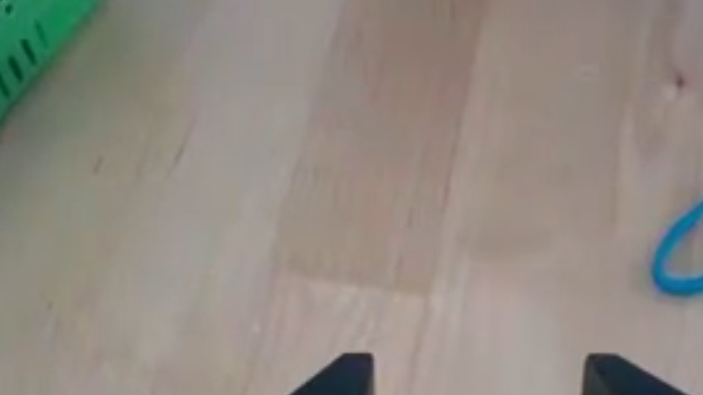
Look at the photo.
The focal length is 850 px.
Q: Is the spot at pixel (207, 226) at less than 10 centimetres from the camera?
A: No
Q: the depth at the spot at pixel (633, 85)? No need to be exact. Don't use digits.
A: Twenty-six centimetres
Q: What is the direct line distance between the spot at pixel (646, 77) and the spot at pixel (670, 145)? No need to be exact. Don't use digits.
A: Three centimetres
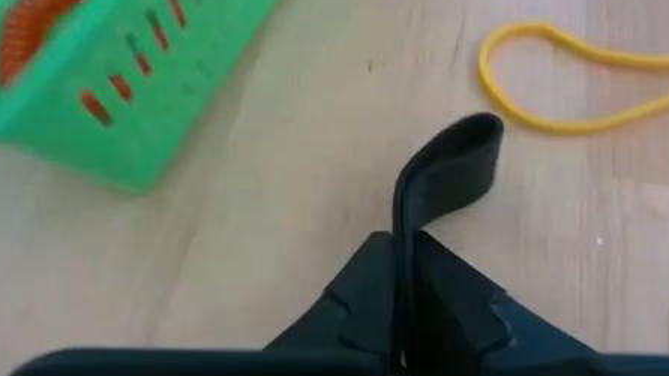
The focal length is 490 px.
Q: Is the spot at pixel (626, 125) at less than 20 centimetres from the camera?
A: Yes
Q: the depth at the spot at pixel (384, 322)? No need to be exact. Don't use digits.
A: Seven centimetres
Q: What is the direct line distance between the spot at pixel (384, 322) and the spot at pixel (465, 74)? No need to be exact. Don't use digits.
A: Nine centimetres
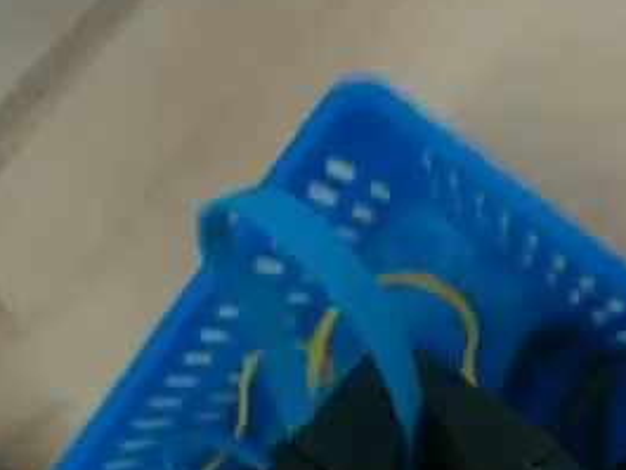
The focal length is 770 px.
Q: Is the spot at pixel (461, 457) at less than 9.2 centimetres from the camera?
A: Yes
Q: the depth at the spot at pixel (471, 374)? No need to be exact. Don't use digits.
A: Twenty centimetres
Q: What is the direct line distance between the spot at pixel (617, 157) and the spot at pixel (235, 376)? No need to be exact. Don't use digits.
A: Eleven centimetres
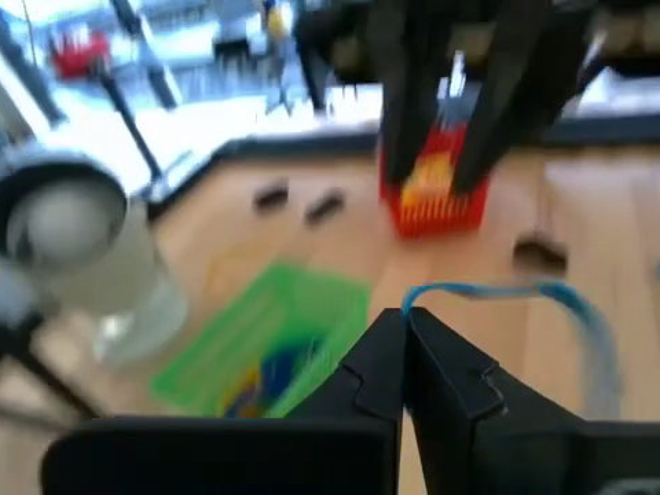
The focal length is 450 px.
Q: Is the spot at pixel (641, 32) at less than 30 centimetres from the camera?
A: Yes
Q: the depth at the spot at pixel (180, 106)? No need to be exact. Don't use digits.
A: Three hundred eighty-seven centimetres
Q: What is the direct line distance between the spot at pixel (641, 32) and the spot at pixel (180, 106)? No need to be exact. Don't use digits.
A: Four hundred eleven centimetres
